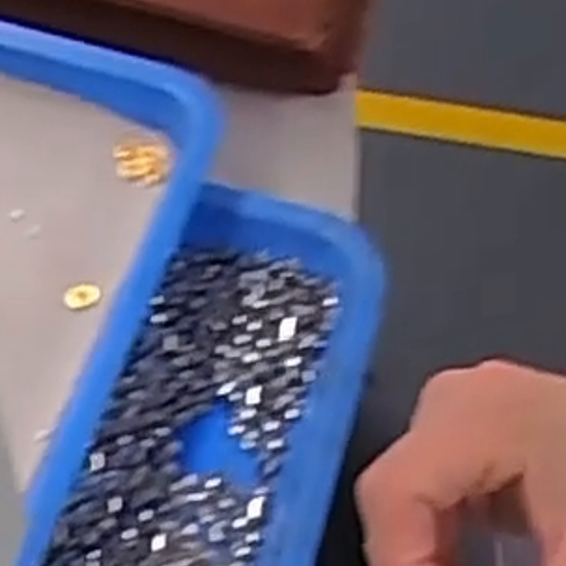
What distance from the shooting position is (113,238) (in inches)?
21.44

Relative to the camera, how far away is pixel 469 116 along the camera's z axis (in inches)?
61.12

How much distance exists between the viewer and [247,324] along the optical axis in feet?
1.814

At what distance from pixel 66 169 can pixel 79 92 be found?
37mm

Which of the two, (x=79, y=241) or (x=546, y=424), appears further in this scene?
(x=79, y=241)

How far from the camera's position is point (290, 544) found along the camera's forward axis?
47.6cm

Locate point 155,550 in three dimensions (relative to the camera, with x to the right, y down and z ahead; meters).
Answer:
(-0.049, 0.104, 0.499)

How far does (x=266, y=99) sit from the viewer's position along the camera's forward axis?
633 mm

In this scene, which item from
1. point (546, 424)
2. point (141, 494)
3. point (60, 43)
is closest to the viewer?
point (546, 424)

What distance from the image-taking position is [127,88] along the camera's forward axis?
1.863ft

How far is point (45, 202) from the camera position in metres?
0.548

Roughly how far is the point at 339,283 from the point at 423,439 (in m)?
0.214

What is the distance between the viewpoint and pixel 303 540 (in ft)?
1.562

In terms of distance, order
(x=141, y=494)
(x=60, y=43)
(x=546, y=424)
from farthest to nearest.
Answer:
(x=60, y=43)
(x=141, y=494)
(x=546, y=424)

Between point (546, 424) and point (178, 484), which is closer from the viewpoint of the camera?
point (546, 424)

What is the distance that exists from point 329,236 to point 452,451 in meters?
0.221

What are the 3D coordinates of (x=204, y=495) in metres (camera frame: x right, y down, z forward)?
(-0.031, 0.085, 0.513)

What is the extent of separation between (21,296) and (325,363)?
0.421ft

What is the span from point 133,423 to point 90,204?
9.7 centimetres

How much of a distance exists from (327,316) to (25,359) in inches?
5.14

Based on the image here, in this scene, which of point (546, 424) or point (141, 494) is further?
point (141, 494)

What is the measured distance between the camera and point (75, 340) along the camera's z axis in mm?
518

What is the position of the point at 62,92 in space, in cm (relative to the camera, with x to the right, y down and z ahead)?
(-9.7, -8.4, 56.8)
